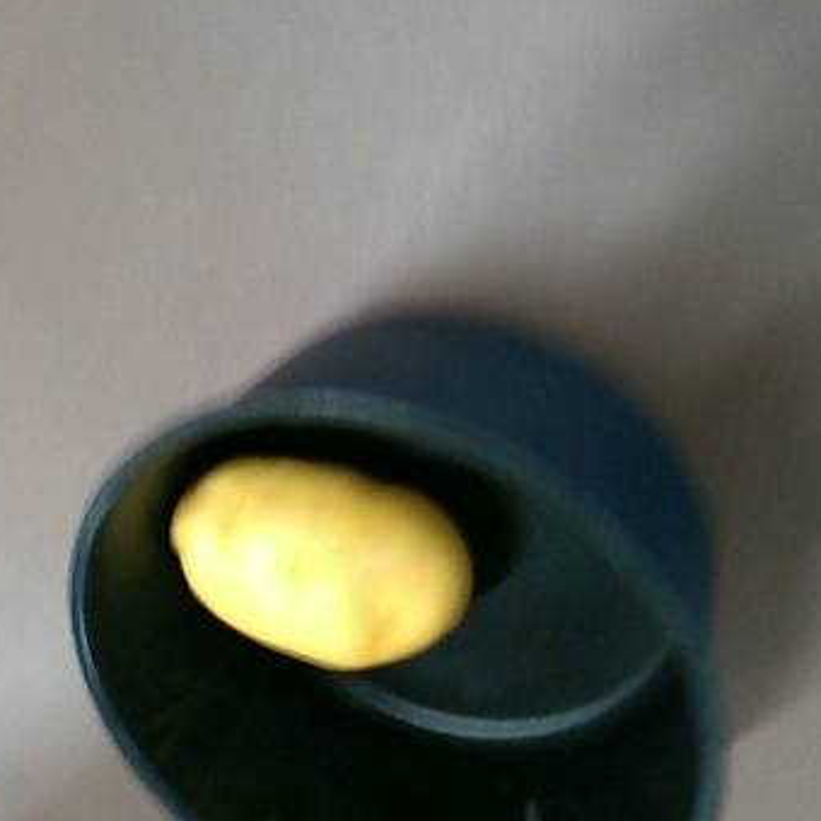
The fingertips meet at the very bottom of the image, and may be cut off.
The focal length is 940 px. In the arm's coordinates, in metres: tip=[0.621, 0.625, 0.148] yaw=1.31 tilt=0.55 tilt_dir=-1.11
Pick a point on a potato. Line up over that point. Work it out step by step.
Potato: at (319, 563)
Where the gripper would land: (417, 576)
Gap right in the picture ≈ -0.022 m
Gap up in the picture ≈ 0.005 m
Picture right, in the arm's axes = (cos(yaw), sin(yaw)) = (cos(1.31), sin(1.31)) = (0.258, 0.966)
Picture up, in the arm's axes = (-sin(yaw), cos(yaw)) = (-0.966, 0.258)
Move = gap right · picture right + gap up · picture up = -0.022 · (0.258, 0.966) + 0.005 · (-0.966, 0.258) = (-0.011, -0.020) m
Target = tip + move = (0.621, 0.625) + (-0.011, -0.020) = (0.610, 0.605) m
Length of the move = √((-0.011)² + (-0.020)²) = 0.023 m
Lined up to begin with (within 0.02 m)? 0.023 ≥ 0.02, so no
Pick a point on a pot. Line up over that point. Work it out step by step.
Pot: at (629, 501)
Where the gripper would land: (417, 576)
Gap right in the picture ≈ 0.047 m
Gap up in the picture ≈ 0.031 m
Picture right, in the arm's axes = (cos(yaw), sin(yaw)) = (cos(1.31), sin(1.31)) = (0.258, 0.966)
Picture up, in the arm's axes = (-sin(yaw), cos(yaw)) = (-0.966, 0.258)
Move = gap right · picture right + gap up · picture up = 0.047 · (0.258, 0.966) + 0.031 · (-0.966, 0.258) = (-0.018, 0.053) m
Target = tip + move = (0.621, 0.625) + (-0.018, 0.053) = (0.603, 0.678) m
Length of the move = √((-0.018)² + 0.053²) = 0.056 m
Lined up to begin with (within 0.02 m)? 0.056 ≥ 0.02, so no
